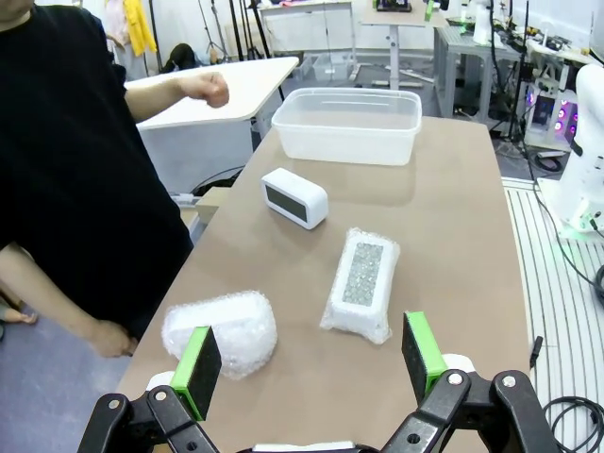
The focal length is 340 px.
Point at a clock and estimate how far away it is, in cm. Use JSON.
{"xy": [300, 200], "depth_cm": 59.2}
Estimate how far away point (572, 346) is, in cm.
50.5
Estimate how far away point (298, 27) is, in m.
3.366
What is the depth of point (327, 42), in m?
3.429
